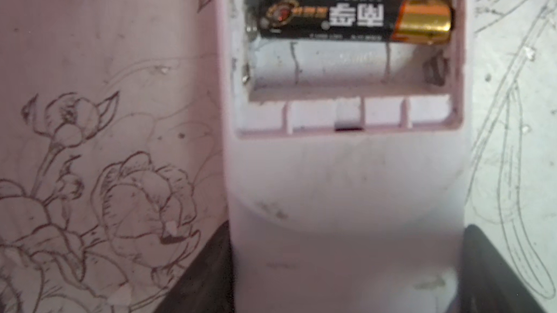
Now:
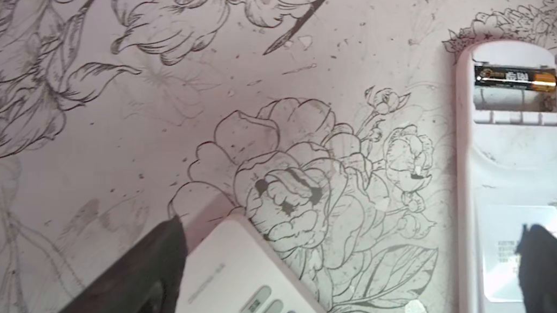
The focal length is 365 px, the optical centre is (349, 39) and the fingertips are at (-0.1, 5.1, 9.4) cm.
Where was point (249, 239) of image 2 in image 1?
out of view
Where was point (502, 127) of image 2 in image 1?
[307, 144]
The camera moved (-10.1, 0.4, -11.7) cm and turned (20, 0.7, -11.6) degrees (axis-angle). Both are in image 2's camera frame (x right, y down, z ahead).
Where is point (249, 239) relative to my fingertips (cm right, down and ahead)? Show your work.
Match in image 1: out of view, so can't triangulate
Depth ≈ 17.1 cm
Right of the camera ≈ -4.6 cm
Down from the camera ≈ 8.8 cm
Offset = (right, down, depth) - fingertips = (-4.6, 8.8, 17.1) - (-0.1, 5.1, 9.4) = (-4.5, 3.7, 7.7) cm
Between the fingers? no
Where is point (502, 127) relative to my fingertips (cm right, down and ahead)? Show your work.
Match in image 1: (307, 144)
Lens distortion: small
With the camera's turn undone = (307, 144) rotated by (-20, -0.7, 11.6) degrees = (256, 290)
Shift in x = 256 - 502 = -246 px
Pixels from centre = 256 - 349 = -93 px
Depth = (focal length * move right - pixels from centre * move ahead) / shift = (365 * (-10.1) - (-93) * (-11.7)) / (-246) = (-3686.5 - 1088.1) / (-246) = -4774.6 / (-246) = 19.4 cm
Right of the camera ≈ 8.2 cm
Down from the camera ≈ 4.4 cm
Offset = (right, down, depth) - fingertips = (8.2, 4.4, 19.4) - (-0.1, 5.1, 9.4) = (8.3, -0.7, 10.0) cm
Between the fingers? no
